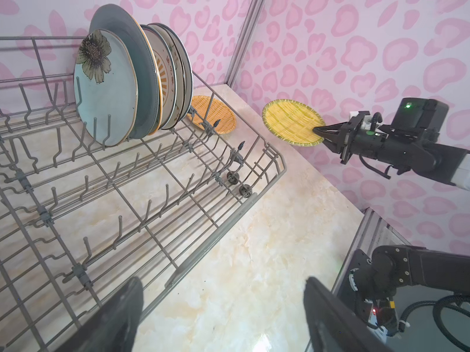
Please determine whether the pale blue-green flower-printed plate at (104, 72) exceeds 9 inches in straight-line distance from the gripper's fingertips. Write 1 for yes and 0 for no.
1
Is the gripper's fingertip position short of the grey-blue plate at (110, 18) after moving 10 inches forward? Write 1 for yes and 0 for no.
1
To get to the grey-blue plate at (110, 18), does the pale blue-green flower-printed plate at (104, 72) need to travel up or down in the frame?
up
Which lateral direction in the image, right or left, should the grey-blue plate at (110, 18) be shifted to align with the gripper?
right
